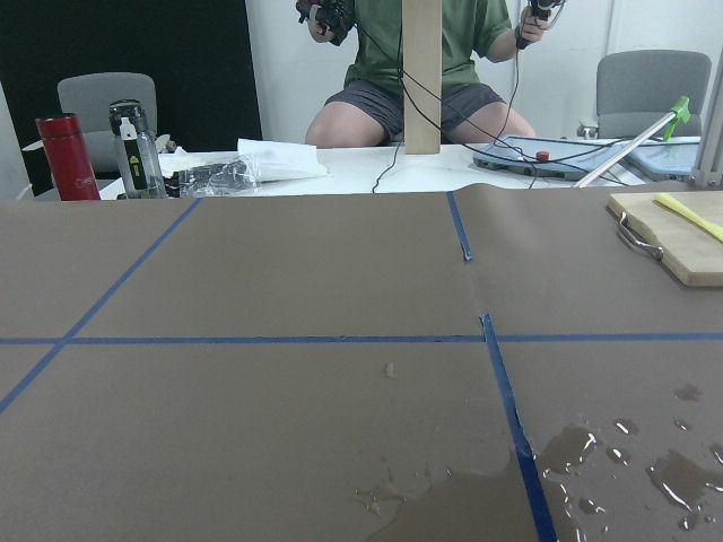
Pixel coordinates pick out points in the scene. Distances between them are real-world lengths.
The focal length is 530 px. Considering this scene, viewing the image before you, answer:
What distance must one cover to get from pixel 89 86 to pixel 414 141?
66.98 inches

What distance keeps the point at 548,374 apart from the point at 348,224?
1.238 feet

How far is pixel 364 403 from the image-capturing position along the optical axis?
0.41 metres

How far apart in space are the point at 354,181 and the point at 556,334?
0.81 meters

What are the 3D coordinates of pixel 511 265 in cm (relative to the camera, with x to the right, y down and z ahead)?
(16.9, -0.9, 59.5)

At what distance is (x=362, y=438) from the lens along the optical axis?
0.37m

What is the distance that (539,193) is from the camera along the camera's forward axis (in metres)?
0.79

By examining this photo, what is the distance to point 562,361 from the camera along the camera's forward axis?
43.9 centimetres

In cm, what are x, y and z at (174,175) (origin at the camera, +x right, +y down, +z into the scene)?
(-40.1, -21.1, 112.5)

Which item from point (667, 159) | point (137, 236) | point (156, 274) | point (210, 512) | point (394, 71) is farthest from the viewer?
point (394, 71)

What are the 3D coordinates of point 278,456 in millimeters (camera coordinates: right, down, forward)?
(-58, 126, 363)

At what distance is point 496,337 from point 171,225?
19.76 inches

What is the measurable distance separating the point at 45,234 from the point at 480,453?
2.246ft

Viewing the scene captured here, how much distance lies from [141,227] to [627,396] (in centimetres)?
64.7

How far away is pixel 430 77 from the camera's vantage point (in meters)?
1.31

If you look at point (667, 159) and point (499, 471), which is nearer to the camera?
point (499, 471)

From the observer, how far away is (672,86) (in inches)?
83.76

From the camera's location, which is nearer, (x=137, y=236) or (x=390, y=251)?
(x=390, y=251)

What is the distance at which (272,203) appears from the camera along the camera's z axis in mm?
816

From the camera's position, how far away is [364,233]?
0.70 metres

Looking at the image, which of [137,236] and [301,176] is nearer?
[137,236]

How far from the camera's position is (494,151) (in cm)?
126.7

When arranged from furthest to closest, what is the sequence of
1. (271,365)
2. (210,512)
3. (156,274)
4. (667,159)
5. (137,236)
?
(667,159) > (137,236) > (156,274) > (271,365) > (210,512)
